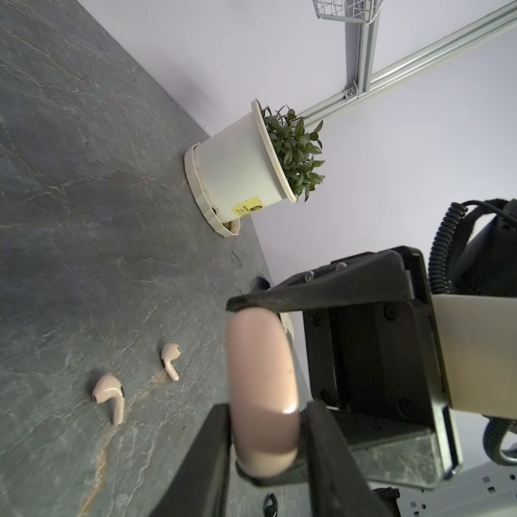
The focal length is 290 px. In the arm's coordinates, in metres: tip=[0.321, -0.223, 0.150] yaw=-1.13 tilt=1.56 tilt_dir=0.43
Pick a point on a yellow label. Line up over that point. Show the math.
Yellow label: pixel (250, 205)
Where the gripper would land: (262, 419)
Gap right in the picture ≈ 0.052 m (measured in the arm's xy plane; from this camera angle, the point appears left of the landing spot)
Gap up in the picture ≈ 0.406 m
Picture right, in the arm's axes = (cos(yaw), sin(yaw)) = (cos(-1.13), sin(-1.13)) = (0.427, -0.904)
Picture up, in the arm's axes = (-sin(yaw), cos(yaw)) = (0.904, 0.427)
Move = gap right * picture right + gap up * picture up = 0.052 * (0.427, -0.904) + 0.406 * (0.904, 0.427) = (0.389, 0.126) m
New position = tip + move = (0.321, -0.223) + (0.389, 0.126) = (0.710, -0.097) m
Distance to move = sqrt(0.389^2 + 0.126^2) = 0.409 m
Lined up before the move (within 0.02 m)? 0.409 >= 0.02, so no
